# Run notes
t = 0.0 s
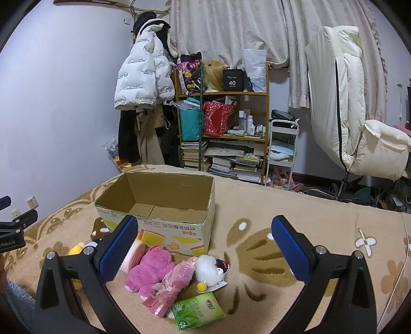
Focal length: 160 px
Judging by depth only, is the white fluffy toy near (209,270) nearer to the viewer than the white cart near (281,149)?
Yep
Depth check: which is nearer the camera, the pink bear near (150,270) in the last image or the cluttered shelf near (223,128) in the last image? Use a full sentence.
Looking at the pink bear near (150,270) in the last image and the cluttered shelf near (223,128) in the last image, what sits nearer the lens is the pink bear.
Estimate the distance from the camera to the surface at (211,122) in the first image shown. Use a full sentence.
The picture puts the surface at (211,122) in the first image shown at a depth of 1.119 m.
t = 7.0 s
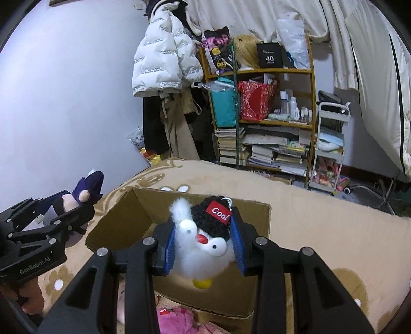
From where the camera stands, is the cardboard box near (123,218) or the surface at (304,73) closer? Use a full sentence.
Out of the cardboard box near (123,218) and the surface at (304,73), closest to the camera is the cardboard box near (123,218).
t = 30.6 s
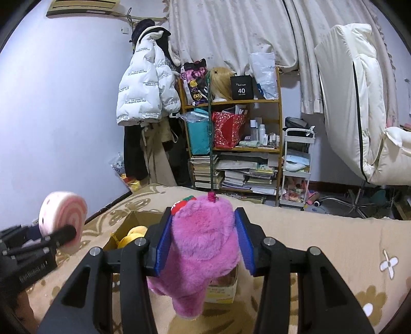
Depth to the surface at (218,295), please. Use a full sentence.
In camera coordinates, the surface at (218,295) has a depth of 0.190 m.
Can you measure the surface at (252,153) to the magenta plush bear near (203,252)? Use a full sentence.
The segment joining the surface at (252,153) and the magenta plush bear near (203,252) has a length of 1.072 m.
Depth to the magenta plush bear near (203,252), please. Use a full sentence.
From the look of it, the magenta plush bear near (203,252) is 0.094 m from the camera.
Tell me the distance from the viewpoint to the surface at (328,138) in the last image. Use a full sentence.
Along the camera's viewing axis, the surface at (328,138) in the last image is 0.792 m out.
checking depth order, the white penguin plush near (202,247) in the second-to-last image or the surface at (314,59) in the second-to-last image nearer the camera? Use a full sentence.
Comparing the white penguin plush near (202,247) in the second-to-last image and the surface at (314,59) in the second-to-last image, the smaller distance from the camera belongs to the white penguin plush near (202,247) in the second-to-last image.
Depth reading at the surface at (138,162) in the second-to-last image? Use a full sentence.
The surface at (138,162) in the second-to-last image sits 1.305 m from the camera.
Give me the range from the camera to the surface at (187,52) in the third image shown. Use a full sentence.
The depth of the surface at (187,52) in the third image shown is 1.058 m.
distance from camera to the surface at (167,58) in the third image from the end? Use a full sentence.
The picture puts the surface at (167,58) in the third image from the end at a depth of 1.010 m.
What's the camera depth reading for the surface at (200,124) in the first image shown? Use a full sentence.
From the lens, the surface at (200,124) in the first image shown is about 1.117 m away.
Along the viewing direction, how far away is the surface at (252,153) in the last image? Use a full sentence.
Measured from the camera, the surface at (252,153) in the last image is 1.093 m away.
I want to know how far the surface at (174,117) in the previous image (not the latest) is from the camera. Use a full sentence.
The distance from the camera to the surface at (174,117) in the previous image (not the latest) is 1.087 m.
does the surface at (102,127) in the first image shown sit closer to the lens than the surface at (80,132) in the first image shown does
Nope
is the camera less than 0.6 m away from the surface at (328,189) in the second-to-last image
Nope
